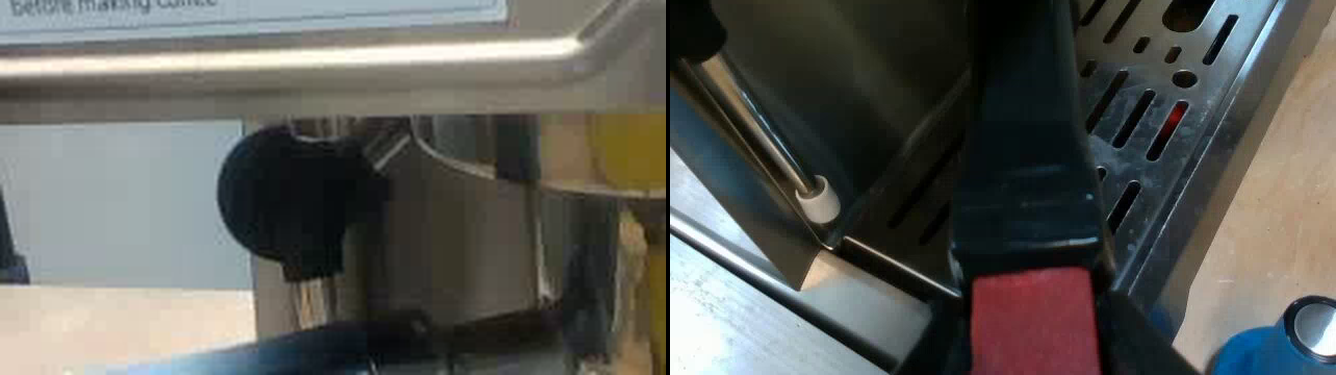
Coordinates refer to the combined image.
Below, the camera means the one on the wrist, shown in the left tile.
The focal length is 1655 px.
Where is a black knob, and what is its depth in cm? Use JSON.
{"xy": [292, 199], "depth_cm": 31.8}
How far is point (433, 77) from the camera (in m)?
0.194
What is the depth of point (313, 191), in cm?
31.7
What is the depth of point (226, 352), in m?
0.251
